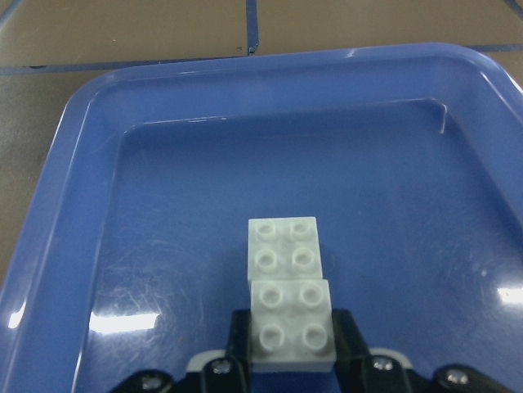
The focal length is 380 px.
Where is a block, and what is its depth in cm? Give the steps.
Location: (283, 245)
Edge pixels: (248, 251), (319, 246)
Size in the image = sqrt((319 - 248)^2 + (251 - 246)^2) = 71 px
Real size ≈ 3.2 cm
Depth = focal length * real size / size in the image = 380 * 3.2 / 71 = 17.1 cm
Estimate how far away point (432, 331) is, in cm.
16.5
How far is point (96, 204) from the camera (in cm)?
21.1
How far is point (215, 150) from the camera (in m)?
0.240
